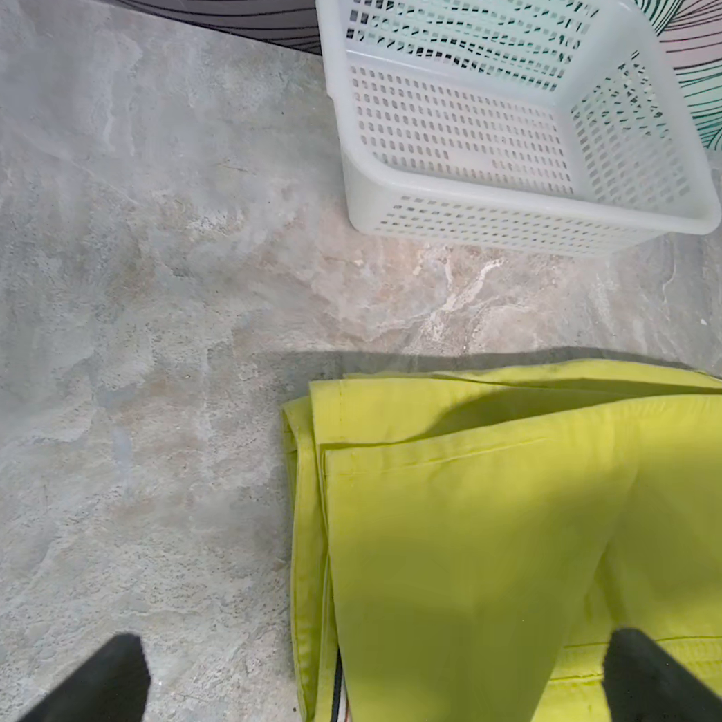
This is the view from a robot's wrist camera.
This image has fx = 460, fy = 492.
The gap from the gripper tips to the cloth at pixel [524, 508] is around 261 millimeters.
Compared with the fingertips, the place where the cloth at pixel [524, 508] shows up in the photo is higher.
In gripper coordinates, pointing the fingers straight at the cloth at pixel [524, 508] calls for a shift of 106 millimeters to the right and 138 millimeters down.
